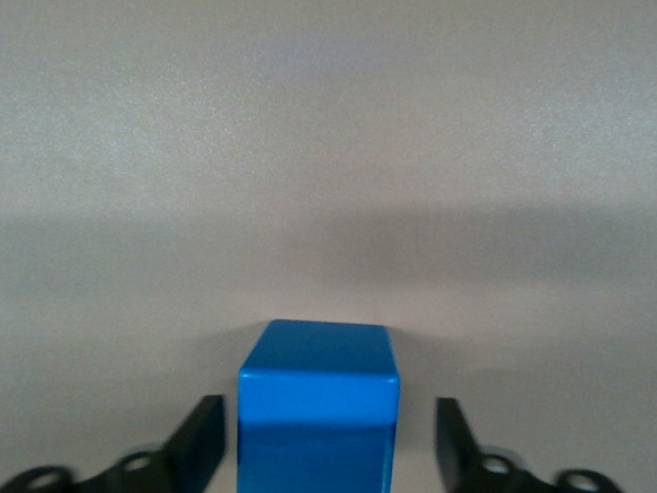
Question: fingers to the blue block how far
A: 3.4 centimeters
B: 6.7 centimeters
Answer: A: 3.4 centimeters

